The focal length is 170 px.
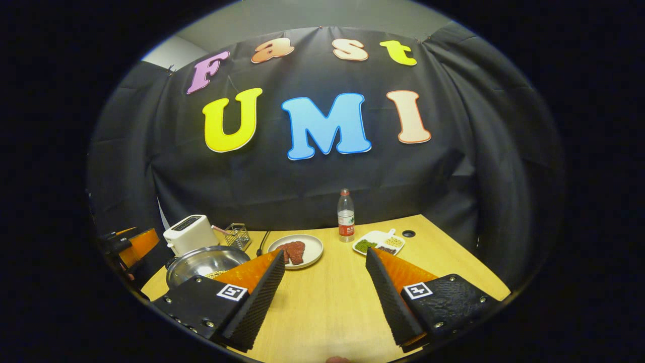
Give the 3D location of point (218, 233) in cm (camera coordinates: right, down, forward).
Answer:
(-52.5, 27.6, 65.9)

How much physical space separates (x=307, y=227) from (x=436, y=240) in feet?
1.815

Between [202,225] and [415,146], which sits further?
[415,146]

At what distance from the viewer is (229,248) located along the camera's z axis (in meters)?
0.365

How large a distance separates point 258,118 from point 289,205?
45.8cm

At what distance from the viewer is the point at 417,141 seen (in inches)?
23.98

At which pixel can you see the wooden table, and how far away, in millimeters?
[332,303], 299 millimeters

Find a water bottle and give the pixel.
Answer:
(344,222)

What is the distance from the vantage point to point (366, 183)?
0.664 metres

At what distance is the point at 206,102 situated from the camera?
56.7 centimetres

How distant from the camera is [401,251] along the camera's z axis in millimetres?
461

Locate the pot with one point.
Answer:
(201,259)

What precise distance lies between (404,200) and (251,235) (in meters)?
0.723

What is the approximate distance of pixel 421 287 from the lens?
6.1cm

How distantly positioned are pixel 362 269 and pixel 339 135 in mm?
560

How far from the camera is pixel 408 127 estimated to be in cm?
60.1

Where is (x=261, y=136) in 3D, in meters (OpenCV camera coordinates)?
(-0.260, -0.234, 0.622)

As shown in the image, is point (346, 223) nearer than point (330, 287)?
No

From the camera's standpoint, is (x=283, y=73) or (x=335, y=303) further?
(x=283, y=73)

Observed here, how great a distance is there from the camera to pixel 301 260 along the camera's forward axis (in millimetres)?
471
